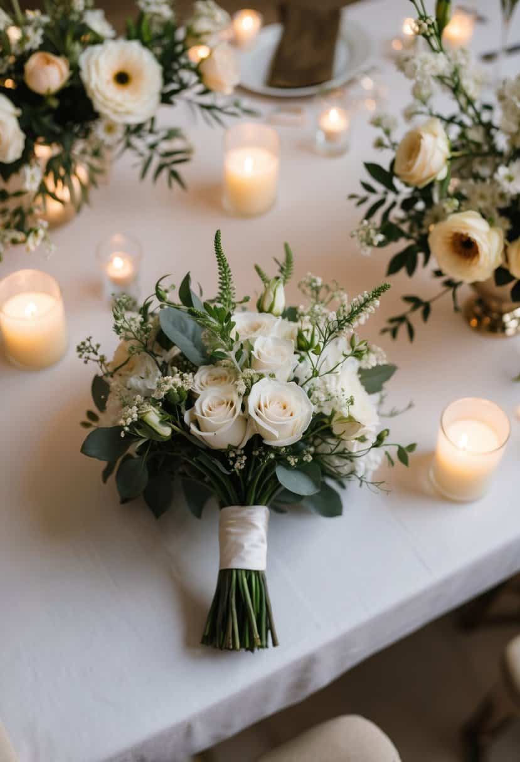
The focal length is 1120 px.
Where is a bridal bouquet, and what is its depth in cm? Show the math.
Location: (239, 417)
Endpoints: (221, 646), (258, 268)
Apparent size = √((258 - 221)² + (646 - 268)²) = 380 px
Actual size ≈ 35.6 cm
Distance = focal length × actual size / apparent size = 1120 × 35.6 / 380 = 104.9 cm
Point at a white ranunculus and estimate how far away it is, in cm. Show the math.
Location: (122, 80)
Endpoints: (95, 45), (151, 117)
Apparent size = √((151 - 95)² + (117 - 45)²) = 91 px
Actual size ≈ 10.5 cm
Distance = focal length × actual size / apparent size = 1120 × 10.5 / 91 = 129.2 cm
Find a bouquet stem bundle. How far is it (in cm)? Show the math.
Location: (240, 613)
Endpoints: (236, 650), (244, 569)
Apparent size = √((244 - 236)² + (650 - 569)²) = 81 px
Actual size ≈ 7.6 cm
Distance = focal length × actual size / apparent size = 1120 × 7.6 / 81 = 105.1 cm
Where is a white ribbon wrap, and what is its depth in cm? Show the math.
Location: (243, 537)
Endpoints: (241, 568), (246, 506)
Apparent size = √((246 - 241)² + (568 - 506)²) = 62 px
Actual size ≈ 5.9 cm
Distance = focal length × actual size / apparent size = 1120 × 5.9 / 62 = 106.6 cm
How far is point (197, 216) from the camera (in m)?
1.430
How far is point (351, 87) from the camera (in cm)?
158.4
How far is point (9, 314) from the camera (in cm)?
123.2
